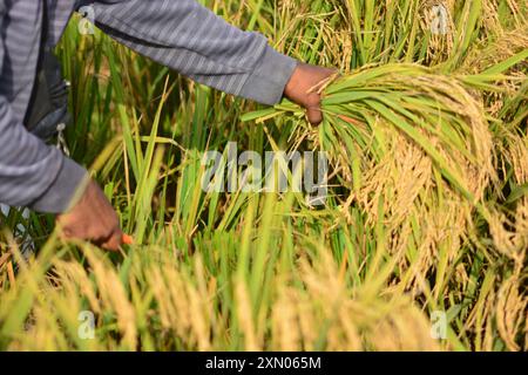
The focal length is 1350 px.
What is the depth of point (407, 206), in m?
2.128
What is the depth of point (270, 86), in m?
2.220
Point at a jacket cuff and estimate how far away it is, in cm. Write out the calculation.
Location: (269, 77)
Endpoints: (254, 100), (285, 55)
Apparent size = sqrt((285 - 254)**2 + (100 - 55)**2) = 55 px
Actual size ~ 9.0 cm
Depth = focal length * actual size / apparent size = 1350 * 9.0 / 55 = 220.9 cm
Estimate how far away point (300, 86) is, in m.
2.223
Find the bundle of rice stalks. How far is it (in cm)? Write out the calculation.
Location: (404, 156)
Endpoints: (343, 76), (467, 236)
Apparent size = sqrt((467 - 343)**2 + (236 - 76)**2) = 202 px
Actual size ~ 32.1 cm
Depth = focal length * actual size / apparent size = 1350 * 32.1 / 202 = 214.5 cm
